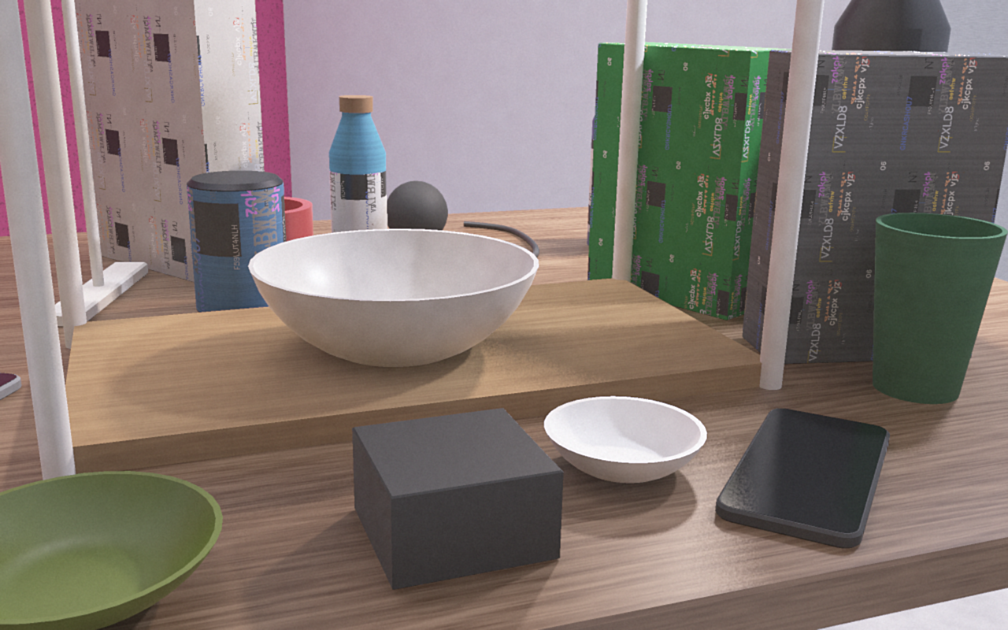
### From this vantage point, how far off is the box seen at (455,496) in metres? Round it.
0.42 metres.

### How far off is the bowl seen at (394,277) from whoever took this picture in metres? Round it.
0.74 metres.

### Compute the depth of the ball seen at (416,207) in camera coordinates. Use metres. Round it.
1.00 metres.

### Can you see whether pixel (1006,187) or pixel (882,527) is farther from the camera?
Pixel (1006,187).

